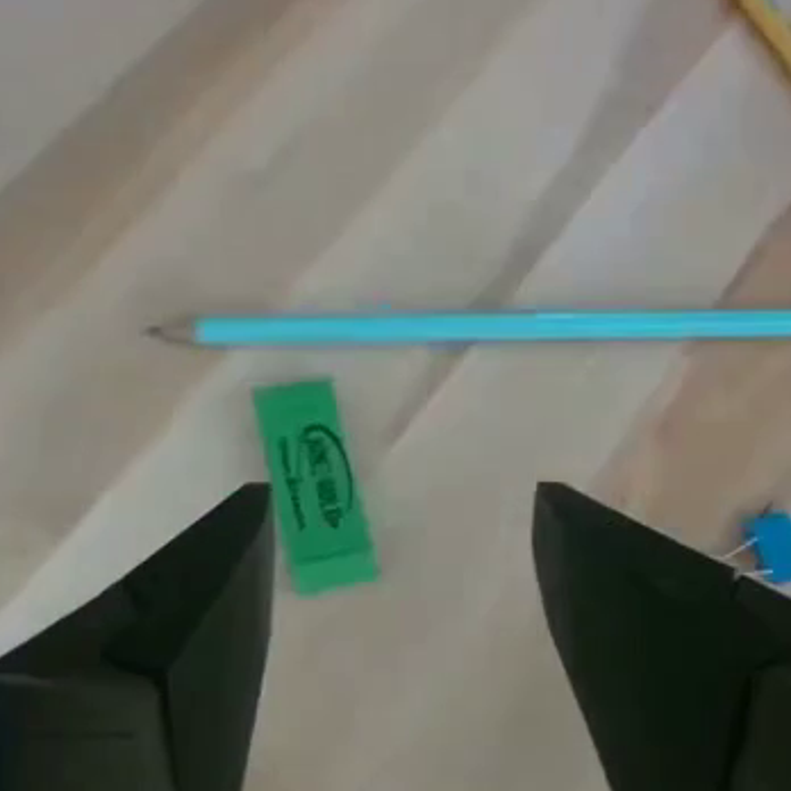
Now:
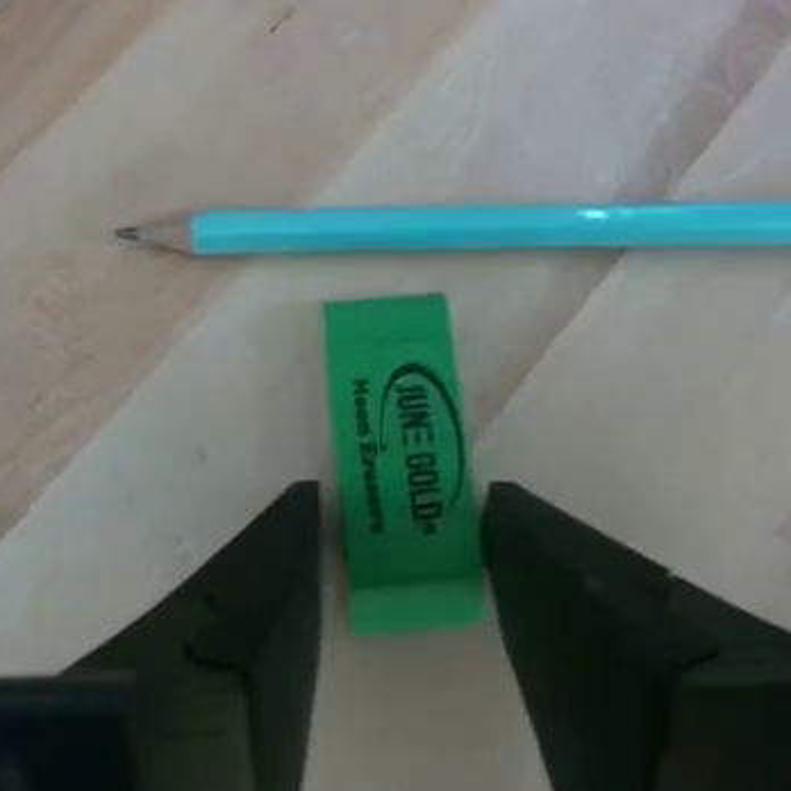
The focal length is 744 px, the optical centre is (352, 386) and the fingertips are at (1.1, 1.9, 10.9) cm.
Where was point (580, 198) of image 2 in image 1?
[447, 308]
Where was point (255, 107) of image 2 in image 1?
[237, 246]
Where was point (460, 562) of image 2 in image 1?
[362, 541]
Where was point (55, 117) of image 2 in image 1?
[106, 251]
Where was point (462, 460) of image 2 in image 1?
[351, 483]
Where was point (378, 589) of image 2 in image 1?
[304, 563]
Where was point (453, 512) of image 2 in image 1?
[349, 514]
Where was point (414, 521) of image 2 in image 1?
[325, 521]
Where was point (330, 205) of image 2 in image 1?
[287, 314]
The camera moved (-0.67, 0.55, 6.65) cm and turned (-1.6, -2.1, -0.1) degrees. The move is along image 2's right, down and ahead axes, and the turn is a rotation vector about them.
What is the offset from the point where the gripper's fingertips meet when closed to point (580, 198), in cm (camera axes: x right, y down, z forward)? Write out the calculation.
In image 1: (447, 308)
Lens distortion: small
Corrected for the turn = (447, 308) rotated by (1.6, 2.1, 0.1) degrees = (475, 287)
Disparity in x = 475 - 580 = -105 px
Pixels from centre = 475 - 352 = 123 px
Depth = (focal length * move right - pixels from centre * move ahead) / disparity = (744 * (-0.67) - 123 * 6.65) / (-105) = (-498.48 - 817.95) / (-105) = -1316.43 / (-105) = 12.5 cm
Right of the camera = (x - centre x) * depth / focal length = (580 - 352) * 12.5 / 744 = 3.8 cm
Down from the camera = (y - centre y) * depth / focal length = (198 - 386) * 12.5 / 744 = -3.2 cm
From the fingertips = (right, down, depth) - fingertips = (3.8, -3.2, 12.5) - (1.1, 1.9, 10.9) = (2.7, -5.1, 1.6) cm
Is that point where the fingertips would close? no
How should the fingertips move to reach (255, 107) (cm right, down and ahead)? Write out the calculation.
In image 1: (237, 246)
Lens distortion: small
Corrected for the turn = (237, 246) rotated by (1.6, 2.1, 0.1) degrees = (264, 225)
Disparity in y = 225 - 107 = 118 px
Pixels from centre = 225 - 386 = -161 px
Depth = (focal length * move down - pixels from centre * move ahead) / disparity = (744 * 0.55 - (-161) * 6.65) / 118 = (409.2 - (-1070.65)) / 118 = 1479.85 / 118 = 12.5 cm
Right of the camera = (x - centre x) * depth / focal length = (255 - 352) * 12.5 / 744 = -1.6 cm
Down from the camera = (y - centre y) * depth / focal length = (107 - 386) * 12.5 / 744 = -4.7 cm
From the fingertips = (right, down, depth) - fingertips = (-1.6, -4.7, 12.5) - (1.1, 1.9, 10.9) = (-2.7, -6.6, 1.6) cm
Is that point where the fingertips would close? no
